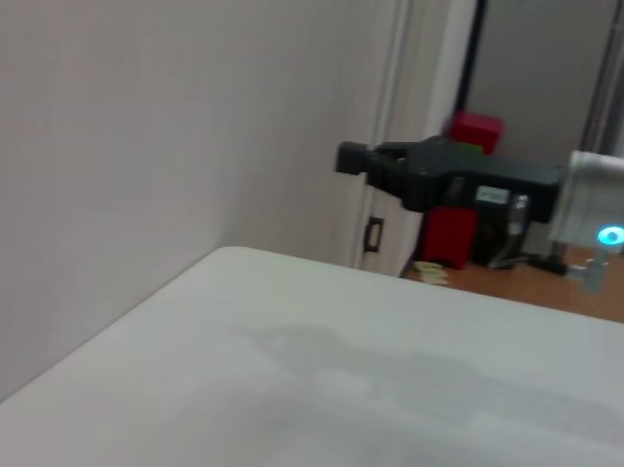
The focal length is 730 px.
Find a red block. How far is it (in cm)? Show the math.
Position in the image: (474, 129)
Opposite edges: (454, 120), (499, 139)
Span in the image = √((499 - 454)² + (139 - 120)²) = 49 px
Real span ≈ 17.6 cm
Depth = focal length × real span / span in the image = 730 × 17.6 / 49 = 262.2 cm
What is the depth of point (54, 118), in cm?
47.2
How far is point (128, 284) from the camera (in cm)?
62.0
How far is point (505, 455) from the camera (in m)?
0.475
